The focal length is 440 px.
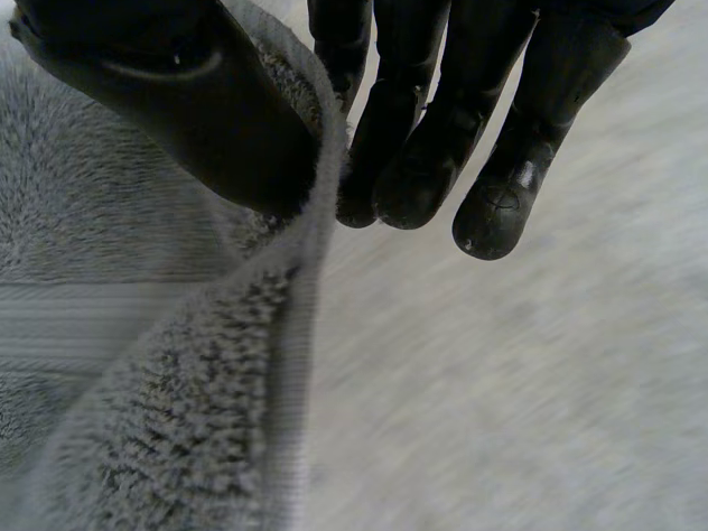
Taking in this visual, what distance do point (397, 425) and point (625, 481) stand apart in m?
0.243

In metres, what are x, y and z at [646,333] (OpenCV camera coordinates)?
(0.322, 0.074, 0.485)

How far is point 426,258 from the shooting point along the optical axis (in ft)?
1.879

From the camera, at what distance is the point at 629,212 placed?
521mm

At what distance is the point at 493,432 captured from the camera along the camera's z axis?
0.501 meters

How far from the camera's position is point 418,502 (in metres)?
0.503

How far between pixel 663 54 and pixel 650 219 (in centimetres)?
21.7

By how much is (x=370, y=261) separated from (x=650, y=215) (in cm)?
33.7

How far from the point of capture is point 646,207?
51.6cm

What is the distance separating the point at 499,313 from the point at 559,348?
7.6 cm

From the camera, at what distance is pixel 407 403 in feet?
1.750

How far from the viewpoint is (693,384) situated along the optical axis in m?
0.462

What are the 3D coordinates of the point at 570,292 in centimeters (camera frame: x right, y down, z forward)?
(25.3, 3.2, 51.6)

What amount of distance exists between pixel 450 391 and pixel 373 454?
4.70 inches

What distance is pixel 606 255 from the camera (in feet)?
1.691

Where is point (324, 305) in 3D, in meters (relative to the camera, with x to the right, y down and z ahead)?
(-0.040, 0.053, 0.594)

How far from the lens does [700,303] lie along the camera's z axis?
47.8 cm

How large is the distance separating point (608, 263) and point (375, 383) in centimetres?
30.9
